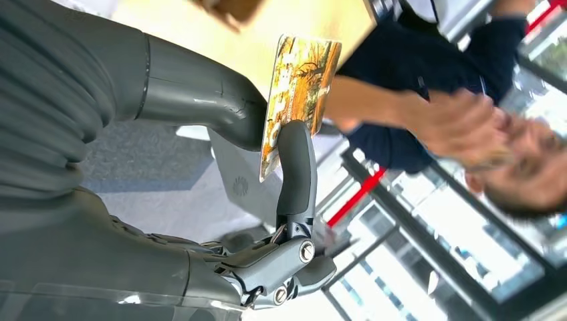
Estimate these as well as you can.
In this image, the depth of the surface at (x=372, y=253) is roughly 332.4cm.
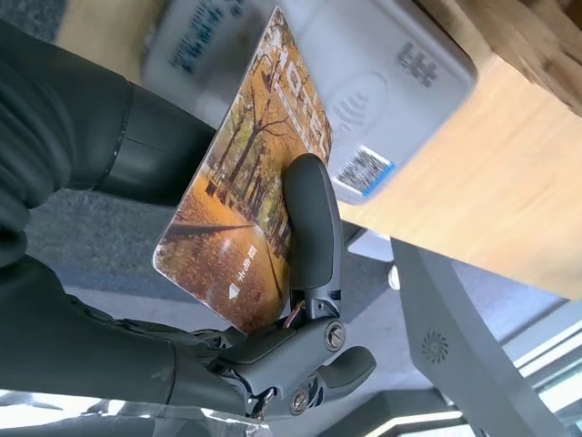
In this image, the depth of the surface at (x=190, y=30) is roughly 12.7cm.
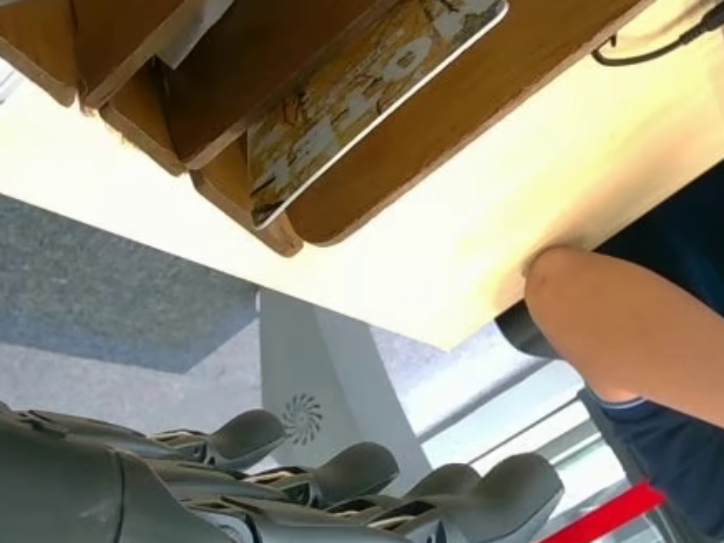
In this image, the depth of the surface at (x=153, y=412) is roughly 222.1cm.
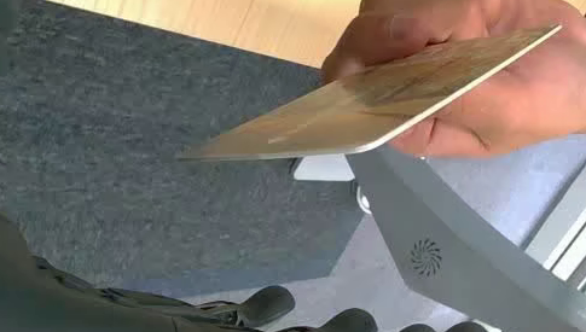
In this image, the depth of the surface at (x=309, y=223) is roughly 180.2cm.
